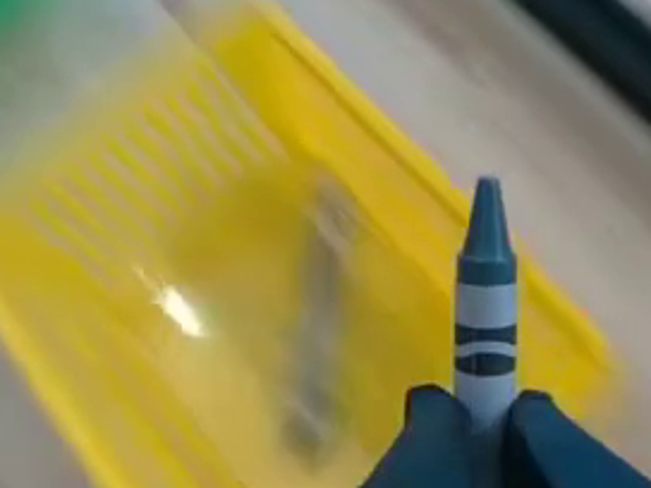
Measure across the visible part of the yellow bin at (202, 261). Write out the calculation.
Real size ≈ 11.5 cm
Edges: (63, 432), (420, 149)
Size in pixels = √((420 − 63)² + (432 − 149)²) = 456 px
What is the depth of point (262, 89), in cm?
24.0
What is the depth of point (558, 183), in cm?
26.0
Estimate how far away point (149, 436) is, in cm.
21.9
